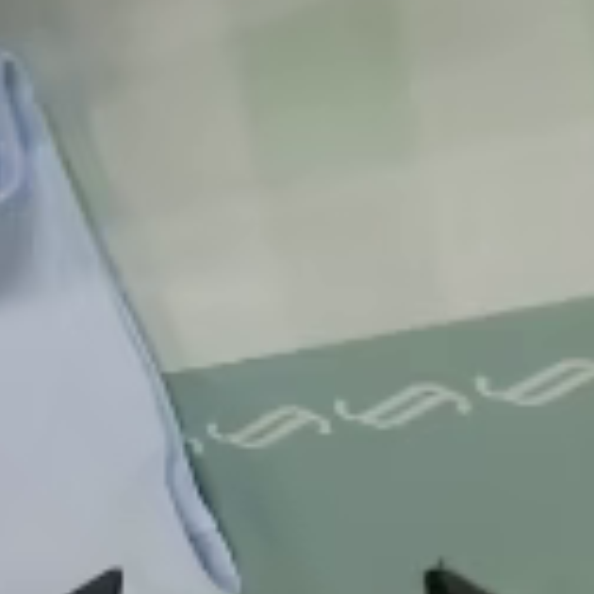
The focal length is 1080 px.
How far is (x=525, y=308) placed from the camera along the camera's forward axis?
269 millimetres

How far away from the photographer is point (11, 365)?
0.31m

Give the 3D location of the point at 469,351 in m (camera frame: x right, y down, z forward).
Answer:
(0.044, 0.014, 0.275)

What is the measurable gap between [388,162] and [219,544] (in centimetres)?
11.9

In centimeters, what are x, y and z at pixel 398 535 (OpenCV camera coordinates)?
(2.8, 6.5, 29.2)

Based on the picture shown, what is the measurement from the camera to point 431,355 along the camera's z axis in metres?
0.28

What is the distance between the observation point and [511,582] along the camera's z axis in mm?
286

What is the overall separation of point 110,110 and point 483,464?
0.443 feet

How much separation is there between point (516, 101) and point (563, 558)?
118 millimetres

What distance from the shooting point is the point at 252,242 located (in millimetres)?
285

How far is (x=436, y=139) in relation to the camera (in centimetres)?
26.7

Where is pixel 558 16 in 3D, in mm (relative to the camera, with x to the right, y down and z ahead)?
(59, -63, 254)

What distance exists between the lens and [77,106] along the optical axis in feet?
0.95

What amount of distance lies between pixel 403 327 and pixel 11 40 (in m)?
0.13

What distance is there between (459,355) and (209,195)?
77 millimetres

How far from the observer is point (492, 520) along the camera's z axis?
0.28 m

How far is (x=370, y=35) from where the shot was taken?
0.27 m

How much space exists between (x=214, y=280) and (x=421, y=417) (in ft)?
0.22
